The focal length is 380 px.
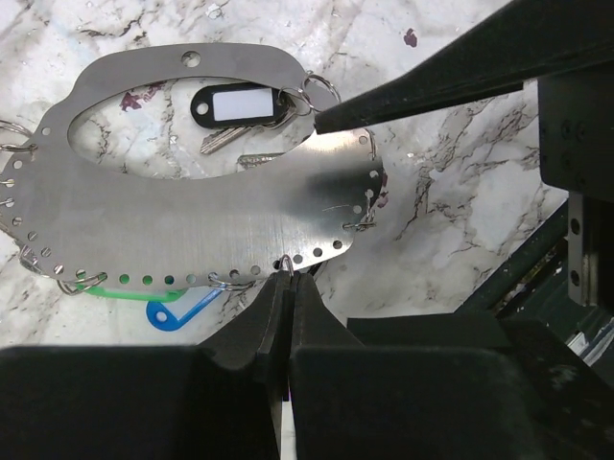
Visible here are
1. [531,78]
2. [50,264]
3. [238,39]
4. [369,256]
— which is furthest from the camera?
[369,256]

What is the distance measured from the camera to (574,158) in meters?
0.117

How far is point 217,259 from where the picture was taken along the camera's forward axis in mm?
174

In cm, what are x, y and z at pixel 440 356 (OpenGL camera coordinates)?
(1.1, -1.1, -3.3)

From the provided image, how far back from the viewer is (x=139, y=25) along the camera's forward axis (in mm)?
181

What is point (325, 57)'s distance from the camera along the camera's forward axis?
199mm

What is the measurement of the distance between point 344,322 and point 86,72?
185mm

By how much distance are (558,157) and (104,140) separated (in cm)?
19.6

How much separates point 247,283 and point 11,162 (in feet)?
0.398

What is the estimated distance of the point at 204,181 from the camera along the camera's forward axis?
0.176 metres

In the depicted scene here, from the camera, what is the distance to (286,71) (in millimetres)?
187

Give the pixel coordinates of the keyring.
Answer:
(192, 224)

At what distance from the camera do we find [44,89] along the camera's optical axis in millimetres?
177

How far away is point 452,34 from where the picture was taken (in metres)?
0.210

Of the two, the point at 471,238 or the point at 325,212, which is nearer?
the point at 325,212

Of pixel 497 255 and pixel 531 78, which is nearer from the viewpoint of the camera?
pixel 531 78

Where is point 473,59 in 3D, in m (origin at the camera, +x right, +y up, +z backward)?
(0.038, 0.041, -0.087)

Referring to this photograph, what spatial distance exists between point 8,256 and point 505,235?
273 millimetres
